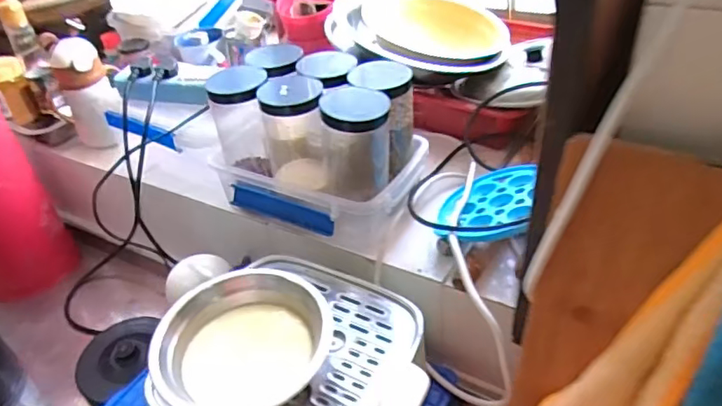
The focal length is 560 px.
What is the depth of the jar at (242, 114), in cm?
65.8
